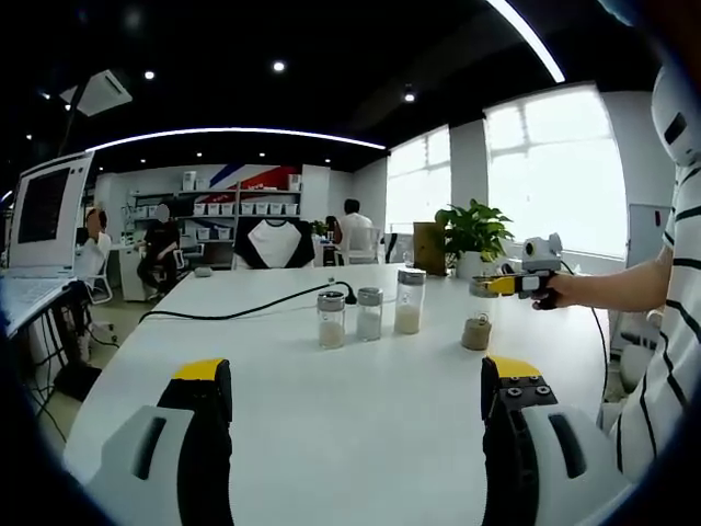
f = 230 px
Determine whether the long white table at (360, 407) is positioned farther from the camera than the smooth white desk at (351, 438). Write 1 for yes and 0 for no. 1
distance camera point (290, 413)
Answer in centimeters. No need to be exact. 20
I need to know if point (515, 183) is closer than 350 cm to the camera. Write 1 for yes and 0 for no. 1
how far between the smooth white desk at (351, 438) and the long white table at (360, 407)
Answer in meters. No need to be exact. 0.05
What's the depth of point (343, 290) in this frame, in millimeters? 741
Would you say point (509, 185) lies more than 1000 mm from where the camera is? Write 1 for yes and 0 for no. 1
